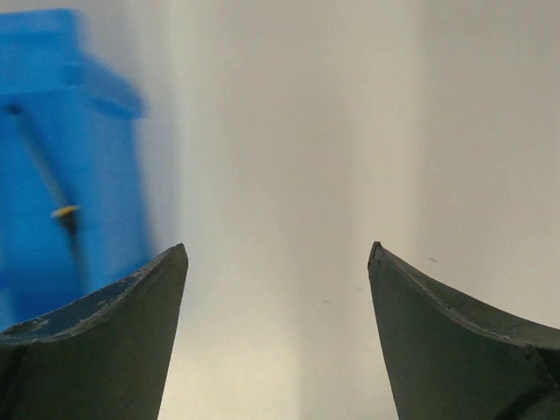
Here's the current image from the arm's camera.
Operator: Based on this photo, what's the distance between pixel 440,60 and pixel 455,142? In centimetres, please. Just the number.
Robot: 7.1
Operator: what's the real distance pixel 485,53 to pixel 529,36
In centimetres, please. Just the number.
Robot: 4.1
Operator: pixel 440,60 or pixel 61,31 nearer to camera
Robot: pixel 61,31
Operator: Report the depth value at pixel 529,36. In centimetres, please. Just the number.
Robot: 31.9
